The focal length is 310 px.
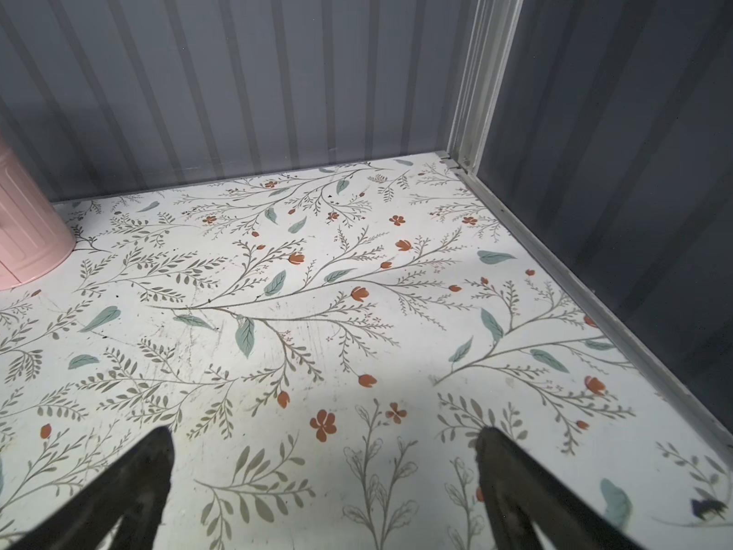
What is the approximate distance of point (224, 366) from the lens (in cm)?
21.4

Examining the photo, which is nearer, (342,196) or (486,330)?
(486,330)

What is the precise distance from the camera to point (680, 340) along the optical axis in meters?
0.27

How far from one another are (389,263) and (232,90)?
0.29 m

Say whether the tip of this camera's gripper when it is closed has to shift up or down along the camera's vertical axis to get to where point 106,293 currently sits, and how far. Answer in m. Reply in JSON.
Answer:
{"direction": "up", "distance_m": 0.032}

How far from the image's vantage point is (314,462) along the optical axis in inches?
6.99

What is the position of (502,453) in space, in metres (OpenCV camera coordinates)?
(0.037, 0.046, 0.092)

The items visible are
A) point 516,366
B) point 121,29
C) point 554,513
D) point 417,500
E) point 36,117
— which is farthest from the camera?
point 36,117

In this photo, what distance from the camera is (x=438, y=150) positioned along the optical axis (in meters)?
0.49

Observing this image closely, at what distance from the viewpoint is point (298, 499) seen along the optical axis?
0.542 ft

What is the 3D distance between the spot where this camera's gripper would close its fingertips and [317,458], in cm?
10.1

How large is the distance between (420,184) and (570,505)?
0.35 metres

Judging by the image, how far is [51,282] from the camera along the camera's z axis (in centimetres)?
26.1

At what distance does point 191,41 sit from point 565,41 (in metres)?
0.39

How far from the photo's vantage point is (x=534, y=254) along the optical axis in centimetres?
30.0

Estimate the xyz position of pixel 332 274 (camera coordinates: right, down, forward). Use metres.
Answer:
(-0.033, -0.001, 0.280)

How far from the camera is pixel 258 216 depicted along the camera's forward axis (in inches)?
13.39

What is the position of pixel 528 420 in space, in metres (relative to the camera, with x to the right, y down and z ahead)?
(0.096, 0.082, 0.202)

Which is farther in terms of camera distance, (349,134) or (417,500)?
(349,134)

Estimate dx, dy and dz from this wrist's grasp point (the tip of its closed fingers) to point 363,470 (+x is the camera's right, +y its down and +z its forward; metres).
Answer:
(0.011, 0.054, 0.083)

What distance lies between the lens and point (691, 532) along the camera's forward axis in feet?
0.56

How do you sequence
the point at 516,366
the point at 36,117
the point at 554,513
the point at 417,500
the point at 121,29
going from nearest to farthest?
1. the point at 554,513
2. the point at 417,500
3. the point at 516,366
4. the point at 121,29
5. the point at 36,117

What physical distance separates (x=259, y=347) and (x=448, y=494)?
147mm

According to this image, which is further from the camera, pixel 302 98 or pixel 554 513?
pixel 302 98

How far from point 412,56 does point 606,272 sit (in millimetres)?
316

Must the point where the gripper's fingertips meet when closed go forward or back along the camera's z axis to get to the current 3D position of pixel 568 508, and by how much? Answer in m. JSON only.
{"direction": "back", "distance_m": 0.022}

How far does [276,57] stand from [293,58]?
0.02 meters
